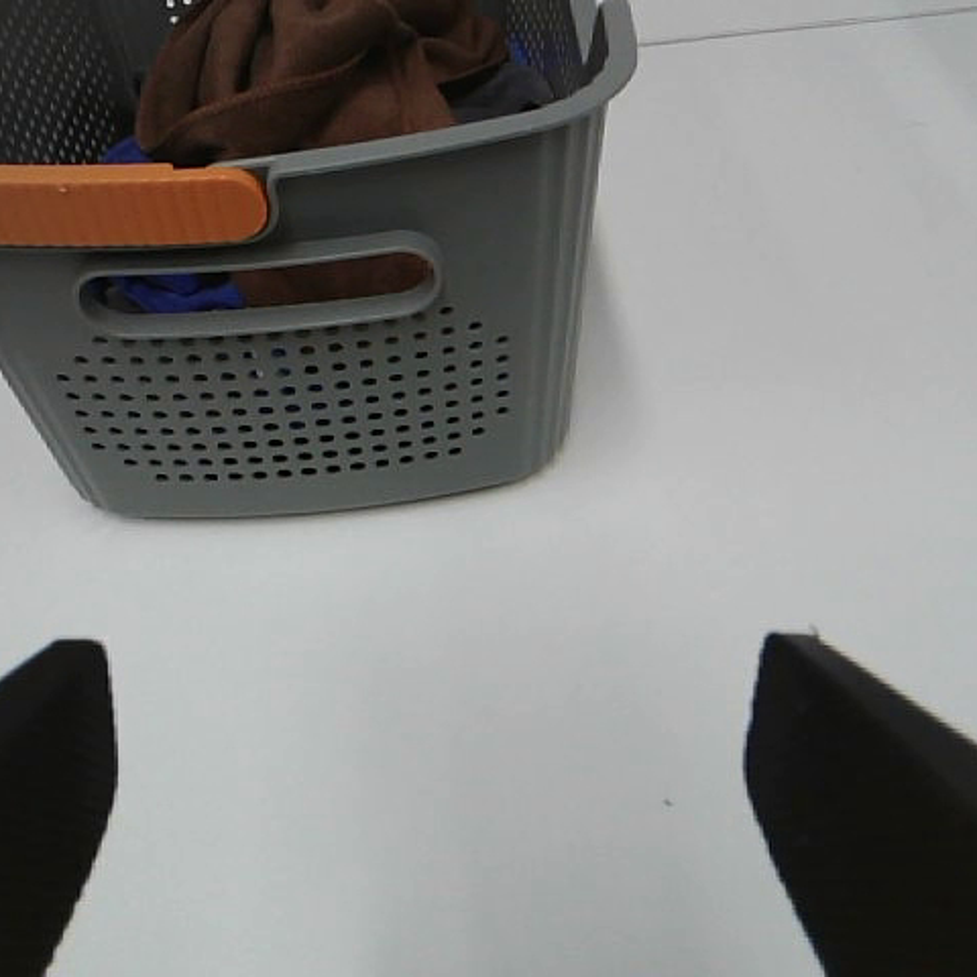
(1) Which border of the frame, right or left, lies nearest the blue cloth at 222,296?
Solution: Left
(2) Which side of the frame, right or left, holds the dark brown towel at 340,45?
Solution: Left
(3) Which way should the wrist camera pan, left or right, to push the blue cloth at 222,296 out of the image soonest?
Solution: Right
